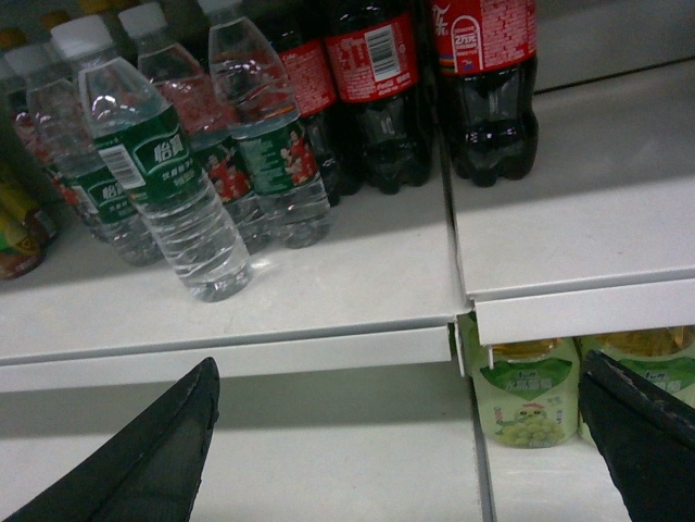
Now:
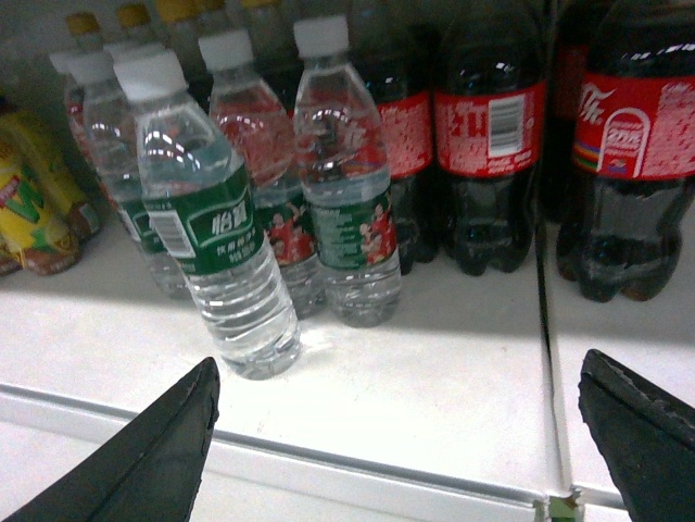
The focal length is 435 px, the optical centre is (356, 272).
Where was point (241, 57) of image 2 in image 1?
[157, 23]
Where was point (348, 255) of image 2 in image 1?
[276, 178]
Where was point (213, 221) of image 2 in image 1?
[155, 150]
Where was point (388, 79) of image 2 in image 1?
[284, 34]
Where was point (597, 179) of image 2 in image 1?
[459, 81]
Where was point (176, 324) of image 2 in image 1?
[143, 283]
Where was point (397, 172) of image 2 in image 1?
[308, 110]
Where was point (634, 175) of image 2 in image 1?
[481, 68]
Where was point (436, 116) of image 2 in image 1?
[330, 59]
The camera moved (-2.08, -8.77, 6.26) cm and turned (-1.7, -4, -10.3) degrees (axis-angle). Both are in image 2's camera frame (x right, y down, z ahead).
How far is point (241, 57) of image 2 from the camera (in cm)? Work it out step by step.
In image 1: (157, 23)
Lens distortion: small
Corrected for the turn = (157, 23) rotated by (1.7, 4, 10.3) degrees = (237, -17)
Parallax in y = -17 - 57 = -74 px
Pixels from centre = -17 - 272 = -289 px
Depth = (focal length · move down - pixels from centre · move ahead) / parallax = (435 · (-8.77) - (-289) · 6.26) / (-74) = (-3814.95 - (-1809.14)) / (-74) = -2005.81 / (-74) = 27.1 cm
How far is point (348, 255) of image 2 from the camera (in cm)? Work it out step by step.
In image 1: (276, 178)
Lens distortion: small
Corrected for the turn = (276, 178) rotated by (1.7, 4, 10.3) degrees = (326, 155)
Parallax in y = 155 - 255 = -100 px
Pixels from centre = 155 - 272 = -117 px
Depth = (focal length · move down - pixels from centre · move ahead) / parallax = (435 · (-8.77) - (-117) · 6.26) / (-100) = (-3814.95 - (-732.42)) / (-100) = -3082.53 / (-100) = 30.8 cm
